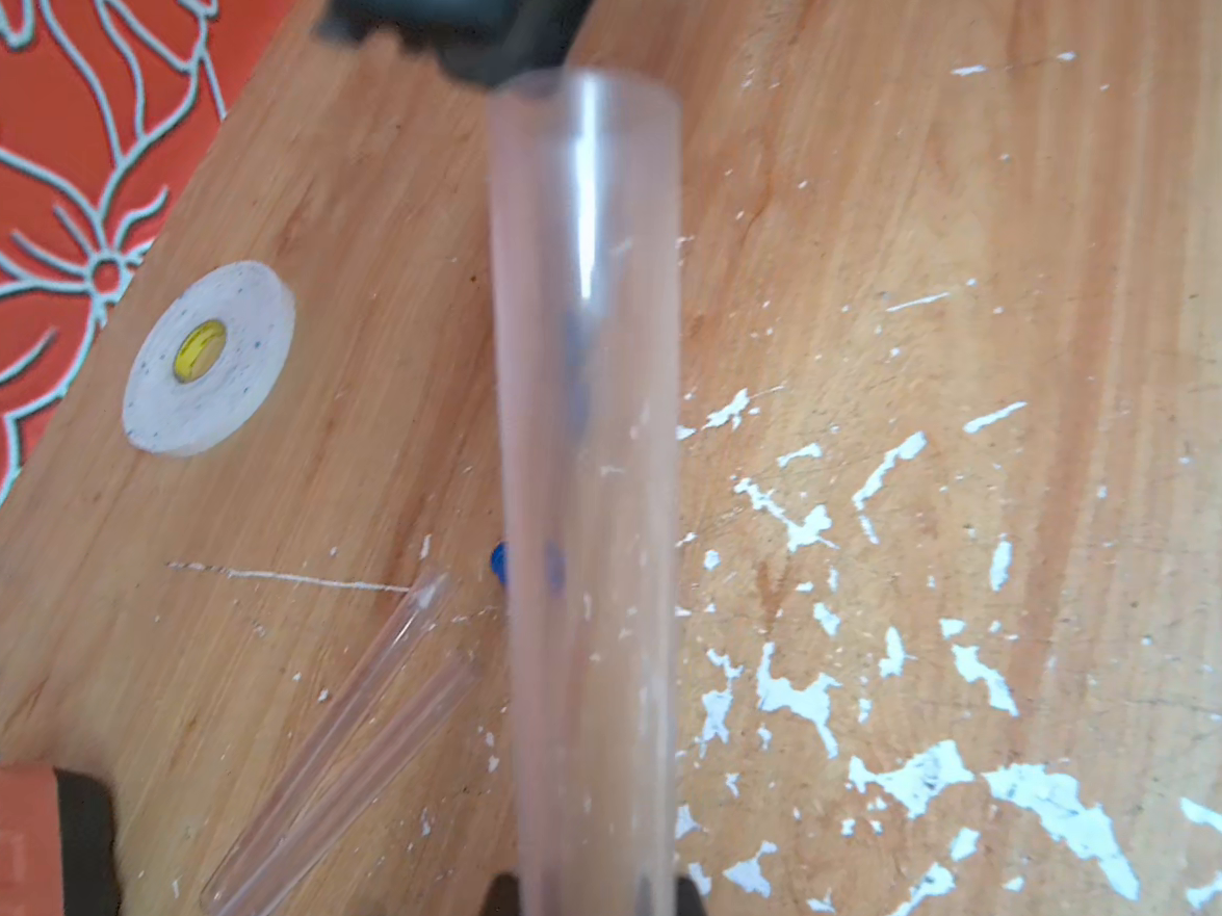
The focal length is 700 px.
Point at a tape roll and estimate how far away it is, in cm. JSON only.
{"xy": [215, 347], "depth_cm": 40.9}
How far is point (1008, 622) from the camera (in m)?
0.203
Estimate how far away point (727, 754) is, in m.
0.221
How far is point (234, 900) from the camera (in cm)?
27.1
